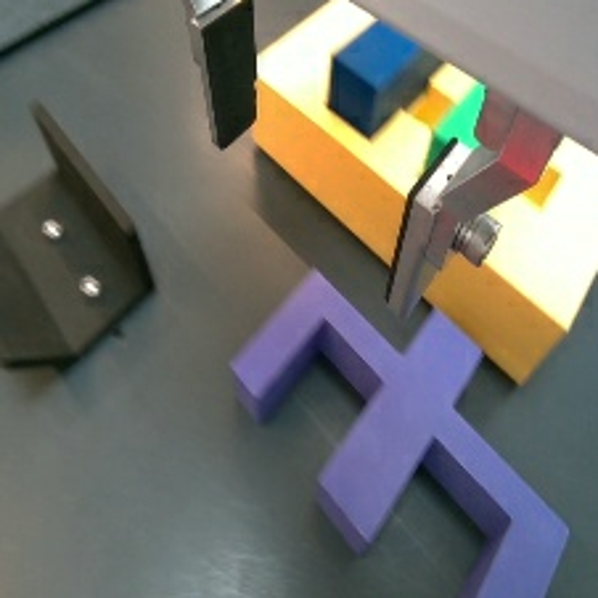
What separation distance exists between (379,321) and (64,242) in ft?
0.713

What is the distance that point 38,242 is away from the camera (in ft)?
0.910

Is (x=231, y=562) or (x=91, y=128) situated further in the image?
(x=91, y=128)

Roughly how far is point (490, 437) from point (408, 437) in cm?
6.4

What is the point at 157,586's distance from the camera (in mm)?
200

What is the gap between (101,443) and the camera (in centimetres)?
22.9

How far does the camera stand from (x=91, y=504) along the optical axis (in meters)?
0.215

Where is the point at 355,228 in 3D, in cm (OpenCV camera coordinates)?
(3.9, -3.7, 28.7)

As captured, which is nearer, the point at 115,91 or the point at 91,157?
the point at 91,157

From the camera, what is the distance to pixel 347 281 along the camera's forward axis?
27.8 centimetres

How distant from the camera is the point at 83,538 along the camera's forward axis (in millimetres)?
208

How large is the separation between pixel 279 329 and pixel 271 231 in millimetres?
83

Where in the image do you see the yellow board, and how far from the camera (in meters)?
(355, 189), 0.268 meters

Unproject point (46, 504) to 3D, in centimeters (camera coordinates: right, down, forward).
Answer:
(-13.3, 8.1, 21.4)

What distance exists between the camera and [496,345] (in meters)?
0.243

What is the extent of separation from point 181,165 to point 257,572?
0.741ft

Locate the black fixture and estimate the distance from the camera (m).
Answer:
[51,252], 0.274 m

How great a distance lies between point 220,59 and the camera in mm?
159

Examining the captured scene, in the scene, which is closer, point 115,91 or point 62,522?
point 62,522
